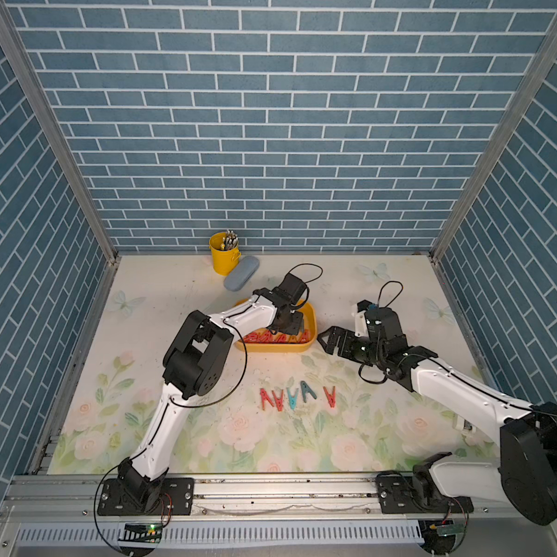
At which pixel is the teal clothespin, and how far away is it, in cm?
(306, 389), 90.6 cm
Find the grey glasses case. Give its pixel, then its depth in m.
(240, 275), 1.122 m
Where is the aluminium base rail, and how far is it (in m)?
(332, 514), 0.736 m
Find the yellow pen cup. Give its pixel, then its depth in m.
(226, 254), 1.104 m
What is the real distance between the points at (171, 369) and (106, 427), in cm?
39.2
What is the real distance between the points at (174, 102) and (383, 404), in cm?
94.2
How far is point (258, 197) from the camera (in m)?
1.09
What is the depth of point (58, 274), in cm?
94.8
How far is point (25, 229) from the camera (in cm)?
81.6
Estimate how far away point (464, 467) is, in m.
0.57
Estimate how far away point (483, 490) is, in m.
0.53
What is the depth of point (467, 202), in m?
1.09
